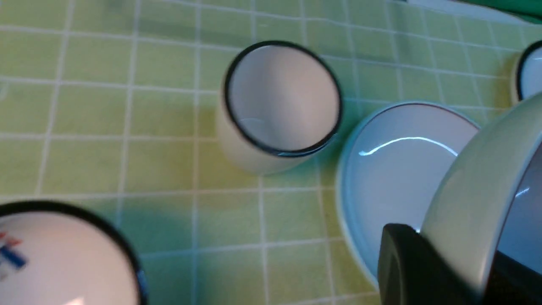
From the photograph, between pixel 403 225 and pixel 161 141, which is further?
pixel 161 141

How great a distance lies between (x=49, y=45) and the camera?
0.272m

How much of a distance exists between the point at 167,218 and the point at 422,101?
234 millimetres

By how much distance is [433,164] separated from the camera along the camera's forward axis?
32.9 centimetres

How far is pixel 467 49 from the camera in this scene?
0.408m

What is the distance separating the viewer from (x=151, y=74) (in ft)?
0.942

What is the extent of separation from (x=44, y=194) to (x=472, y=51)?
1.367ft

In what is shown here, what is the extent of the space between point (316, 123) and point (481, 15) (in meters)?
0.320

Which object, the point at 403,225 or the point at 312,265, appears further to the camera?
the point at 312,265

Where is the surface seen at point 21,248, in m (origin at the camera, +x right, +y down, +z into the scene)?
(-0.135, 0.049, 0.206)

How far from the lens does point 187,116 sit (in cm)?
28.4

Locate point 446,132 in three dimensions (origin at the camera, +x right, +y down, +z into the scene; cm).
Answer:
(15.5, -2.2, 34.1)

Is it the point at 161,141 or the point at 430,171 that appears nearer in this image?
the point at 161,141

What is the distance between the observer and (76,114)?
0.854ft

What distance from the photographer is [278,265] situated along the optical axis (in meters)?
0.264

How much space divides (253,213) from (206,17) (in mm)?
169

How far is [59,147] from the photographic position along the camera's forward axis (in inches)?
9.83

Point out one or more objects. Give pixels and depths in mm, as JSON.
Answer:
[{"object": "black-rimmed cup", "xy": [281, 102], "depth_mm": 257}, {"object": "plate", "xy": [394, 169], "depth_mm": 315}]
